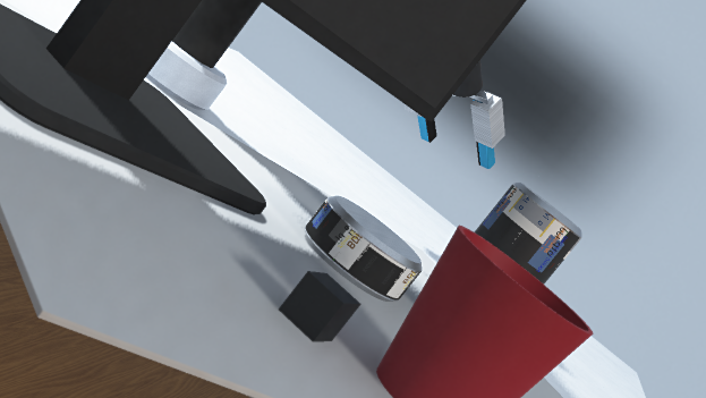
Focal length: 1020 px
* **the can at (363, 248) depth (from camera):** 68.6 cm
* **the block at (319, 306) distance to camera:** 51.9 cm
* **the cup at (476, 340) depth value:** 50.6 cm
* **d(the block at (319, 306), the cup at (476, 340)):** 8.2 cm
